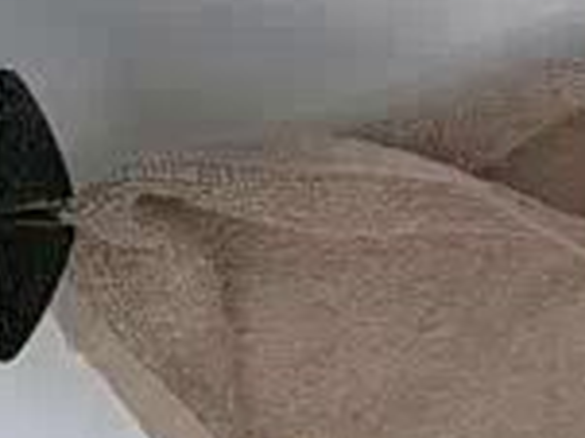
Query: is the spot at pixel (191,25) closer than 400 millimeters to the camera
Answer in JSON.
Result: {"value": true}
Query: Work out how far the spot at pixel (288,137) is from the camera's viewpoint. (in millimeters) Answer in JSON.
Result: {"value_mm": 245}
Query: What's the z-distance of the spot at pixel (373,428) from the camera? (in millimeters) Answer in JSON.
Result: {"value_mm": 288}
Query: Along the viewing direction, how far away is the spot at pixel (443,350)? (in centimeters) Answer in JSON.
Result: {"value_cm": 28.4}
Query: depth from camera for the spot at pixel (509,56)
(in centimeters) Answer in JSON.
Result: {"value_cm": 25.2}
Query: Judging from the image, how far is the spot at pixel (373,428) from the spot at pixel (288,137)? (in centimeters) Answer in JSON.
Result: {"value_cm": 10.8}
